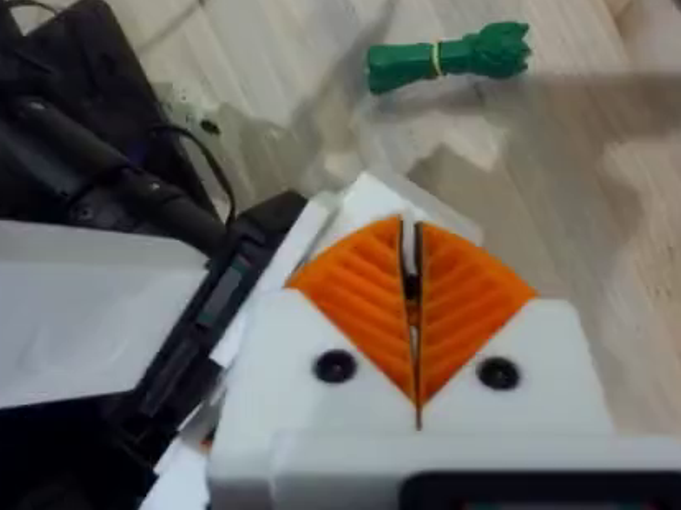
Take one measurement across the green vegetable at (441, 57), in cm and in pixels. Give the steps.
Real size ≈ 9.6 cm
Opposite edges: (365, 67), (528, 47)
Size in the image = sqrt((528 - 365)^2 + (67 - 47)^2) = 164 px
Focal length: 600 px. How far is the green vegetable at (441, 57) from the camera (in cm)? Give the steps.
Distance from the camera = focal length * real size / size in the image = 600 * 9.6 / 164 = 35.1 cm
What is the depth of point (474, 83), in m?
0.375
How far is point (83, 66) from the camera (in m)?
0.408
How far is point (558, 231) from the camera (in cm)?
38.1
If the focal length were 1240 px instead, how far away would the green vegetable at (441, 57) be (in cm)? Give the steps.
Distance from the camera = focal length * real size / size in the image = 1240 * 9.6 / 164 = 72.6 cm
